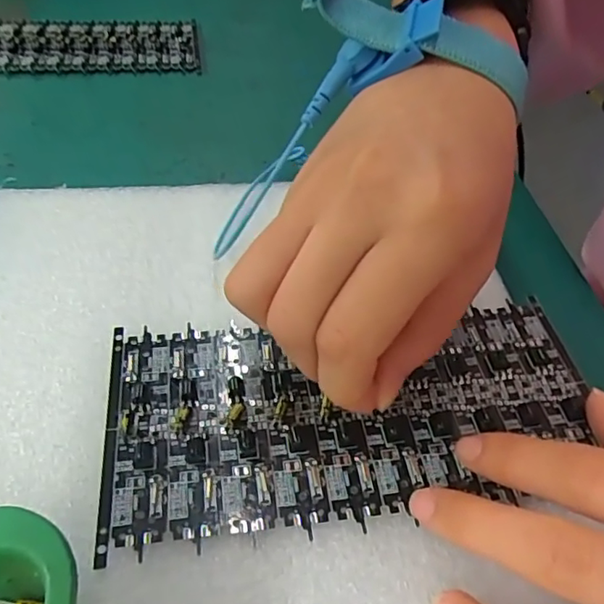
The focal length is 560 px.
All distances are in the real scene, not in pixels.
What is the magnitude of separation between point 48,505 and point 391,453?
0.10 metres

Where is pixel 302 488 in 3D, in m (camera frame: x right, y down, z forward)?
(0.000, 0.056, 0.170)

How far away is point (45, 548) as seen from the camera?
12.6 centimetres

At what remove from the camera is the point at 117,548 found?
0.15m

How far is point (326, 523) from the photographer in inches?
6.44

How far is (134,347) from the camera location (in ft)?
0.65

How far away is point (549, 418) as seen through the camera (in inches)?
7.54

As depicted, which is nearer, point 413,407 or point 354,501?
point 354,501

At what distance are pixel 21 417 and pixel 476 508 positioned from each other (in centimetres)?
14.2

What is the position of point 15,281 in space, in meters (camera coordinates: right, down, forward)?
(-0.114, -0.008, 0.220)

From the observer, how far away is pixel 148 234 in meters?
0.24

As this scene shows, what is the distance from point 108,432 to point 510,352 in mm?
145

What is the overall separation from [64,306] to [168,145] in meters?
0.13

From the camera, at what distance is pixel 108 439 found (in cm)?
17.6

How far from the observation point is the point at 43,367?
0.20 m

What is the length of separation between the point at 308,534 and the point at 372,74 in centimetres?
14.8

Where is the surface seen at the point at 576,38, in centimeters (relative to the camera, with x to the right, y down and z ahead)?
(13.7, -13.2, 28.0)

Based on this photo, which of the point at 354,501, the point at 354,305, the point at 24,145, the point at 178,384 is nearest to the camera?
the point at 354,305

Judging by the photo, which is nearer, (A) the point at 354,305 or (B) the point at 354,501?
(A) the point at 354,305

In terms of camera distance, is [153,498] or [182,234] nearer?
[153,498]

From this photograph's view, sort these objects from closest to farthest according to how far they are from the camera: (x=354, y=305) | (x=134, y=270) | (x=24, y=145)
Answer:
(x=354, y=305)
(x=134, y=270)
(x=24, y=145)

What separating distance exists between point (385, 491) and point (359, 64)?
140 millimetres

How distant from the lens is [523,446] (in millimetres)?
160
